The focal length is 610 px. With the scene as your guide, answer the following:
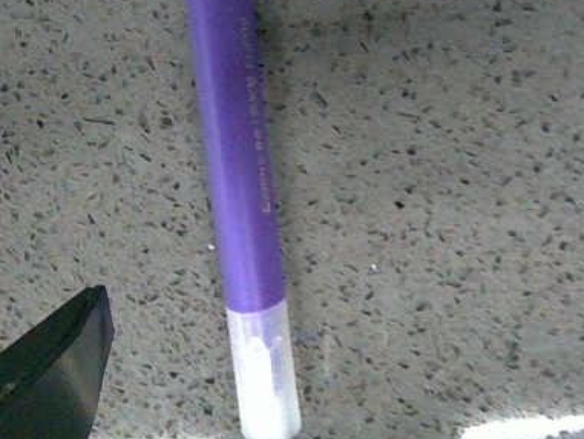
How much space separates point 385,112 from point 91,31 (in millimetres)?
77

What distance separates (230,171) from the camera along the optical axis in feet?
0.466

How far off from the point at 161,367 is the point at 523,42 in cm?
12.3

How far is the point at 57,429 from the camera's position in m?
0.084

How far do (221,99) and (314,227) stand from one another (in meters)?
0.040

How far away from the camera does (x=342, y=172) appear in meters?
0.152

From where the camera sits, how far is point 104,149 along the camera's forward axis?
0.157 metres

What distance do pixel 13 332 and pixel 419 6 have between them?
0.136 meters

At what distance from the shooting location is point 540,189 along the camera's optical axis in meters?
0.147

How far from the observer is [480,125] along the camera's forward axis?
0.480 ft

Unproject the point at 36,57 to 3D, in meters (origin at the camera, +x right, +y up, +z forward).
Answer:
(-0.066, 0.041, 0.154)

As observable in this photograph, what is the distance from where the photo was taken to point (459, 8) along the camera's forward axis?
0.142 meters

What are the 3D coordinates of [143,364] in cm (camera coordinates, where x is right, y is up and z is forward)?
(-4.0, -3.9, 16.6)

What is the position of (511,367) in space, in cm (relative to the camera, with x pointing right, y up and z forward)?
(5.5, -3.7, 15.6)

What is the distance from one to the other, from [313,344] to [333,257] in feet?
0.079

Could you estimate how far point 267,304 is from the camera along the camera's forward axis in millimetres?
148

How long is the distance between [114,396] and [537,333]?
11.2 centimetres

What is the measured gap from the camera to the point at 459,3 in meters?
0.142
